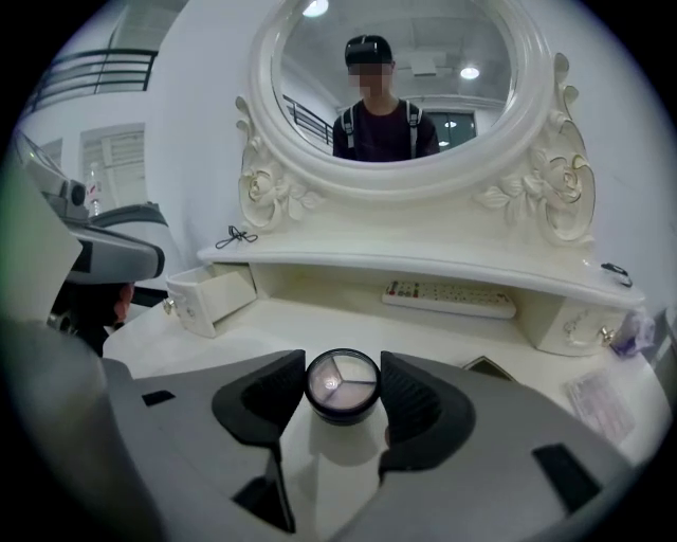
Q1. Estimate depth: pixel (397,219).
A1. 0.220 m

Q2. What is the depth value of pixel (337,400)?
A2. 0.074 m

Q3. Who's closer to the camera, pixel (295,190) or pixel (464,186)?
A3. Pixel (464,186)

